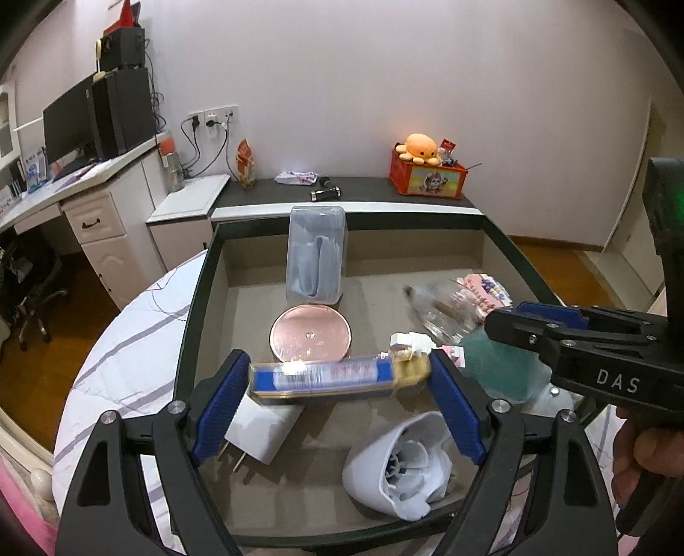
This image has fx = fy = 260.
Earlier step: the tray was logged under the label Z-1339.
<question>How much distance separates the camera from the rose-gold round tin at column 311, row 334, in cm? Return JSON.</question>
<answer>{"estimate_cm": 14.0}</answer>
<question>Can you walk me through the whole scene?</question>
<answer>A black gripper with blue pads holds a small blue-and-gold item with a pale label above a dark-rimmed tray of assorted objects, including a rose-gold disc, a clear plastic case, a white plug and a white cup-like piece. Another gripper marked DAS comes in from the right, with a hand visible near it. Behind the table are a low cabinet with a red box and an orange plush toy, and a white desk with a monitor on the left.</answer>
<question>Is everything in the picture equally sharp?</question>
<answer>No, the held item looks blurred.</answer>
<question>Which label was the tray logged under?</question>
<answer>Z-1339</answer>
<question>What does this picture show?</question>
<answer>A black gripper holds a small blue-and-gold item over a tray of household odds and ends in a room with a desk and cabinets.</answer>
